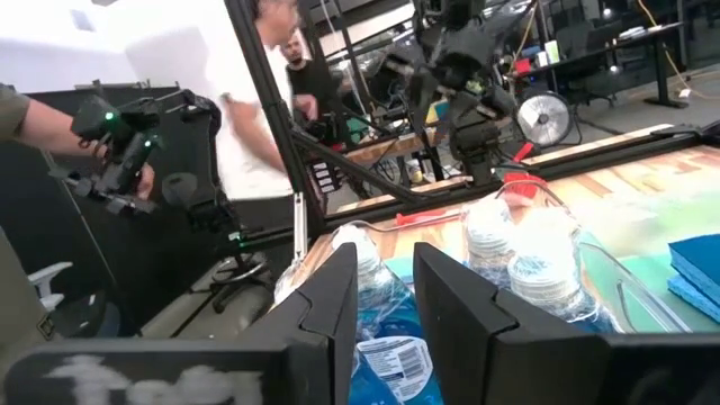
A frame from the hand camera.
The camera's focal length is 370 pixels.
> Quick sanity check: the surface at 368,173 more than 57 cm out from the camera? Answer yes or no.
Yes
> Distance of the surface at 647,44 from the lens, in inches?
133.7 in from the camera.
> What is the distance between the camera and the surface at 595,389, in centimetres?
Depth: 3.9 cm.
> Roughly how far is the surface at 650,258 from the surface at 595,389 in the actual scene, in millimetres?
It's about 455 mm.
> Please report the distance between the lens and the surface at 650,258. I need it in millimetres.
389 mm or so.
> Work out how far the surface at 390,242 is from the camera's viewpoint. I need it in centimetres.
About 66.1 cm.
